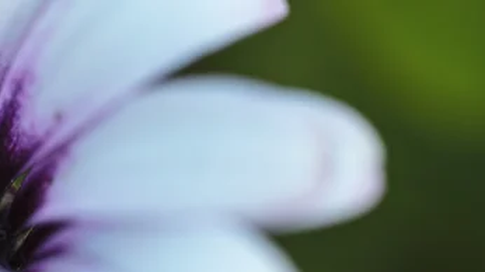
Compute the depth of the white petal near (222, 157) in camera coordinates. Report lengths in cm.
11.6

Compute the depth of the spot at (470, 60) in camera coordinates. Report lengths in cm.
15.7

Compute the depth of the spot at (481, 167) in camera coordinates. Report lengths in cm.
16.5

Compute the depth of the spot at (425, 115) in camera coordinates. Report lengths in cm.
16.1

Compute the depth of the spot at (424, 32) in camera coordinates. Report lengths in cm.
15.7

